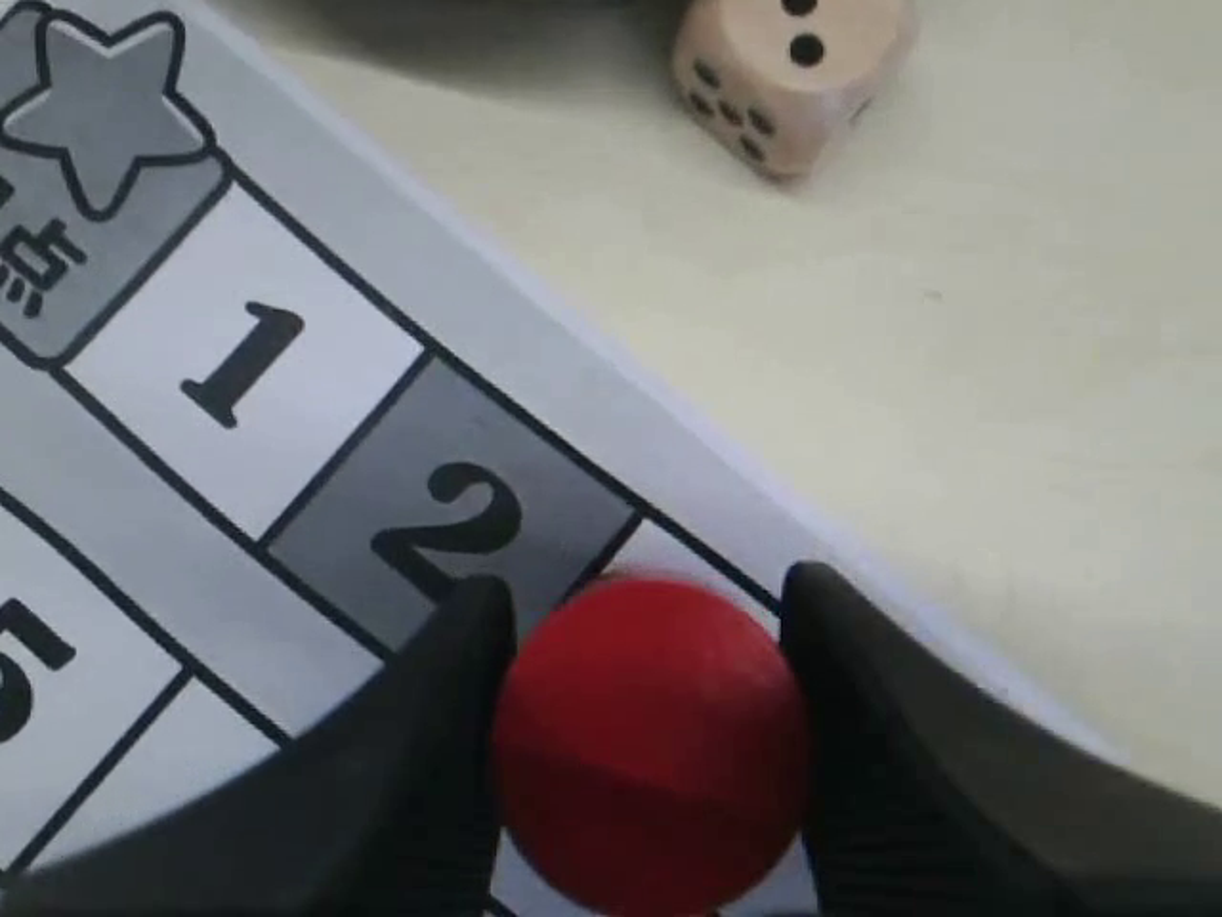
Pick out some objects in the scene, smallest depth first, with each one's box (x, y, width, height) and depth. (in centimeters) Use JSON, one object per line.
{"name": "wooden die", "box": [672, 0, 244, 178], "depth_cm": 13.9}
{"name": "paper board game sheet", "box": [0, 0, 1115, 894], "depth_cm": 16.2}

